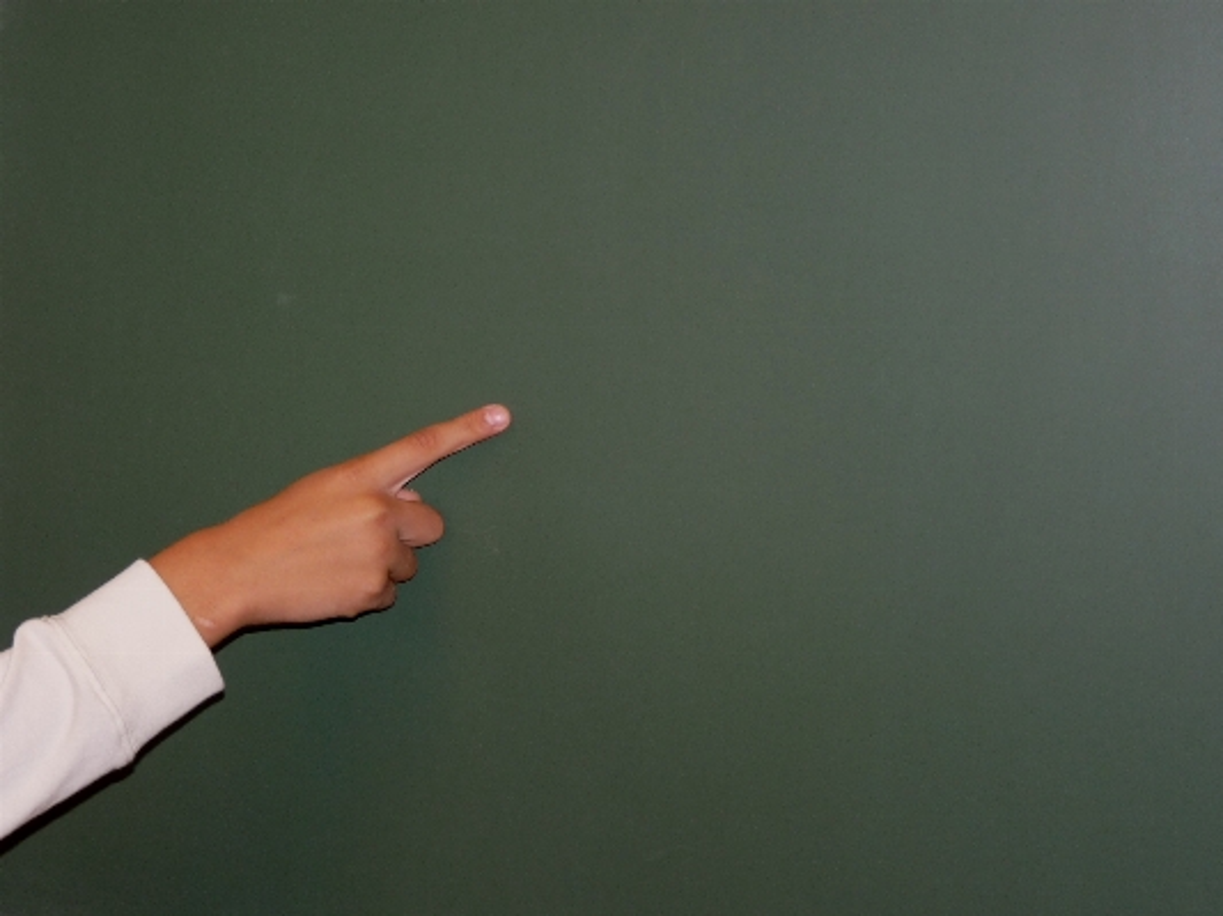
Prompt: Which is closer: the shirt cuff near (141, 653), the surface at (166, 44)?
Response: It looks like the shirt cuff near (141, 653) is nearer.

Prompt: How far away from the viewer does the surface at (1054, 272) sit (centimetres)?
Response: Roughly 73.5 centimeters from the viewpoint.

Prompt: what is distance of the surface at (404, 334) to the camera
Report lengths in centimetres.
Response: It's about 84.2 centimeters away.

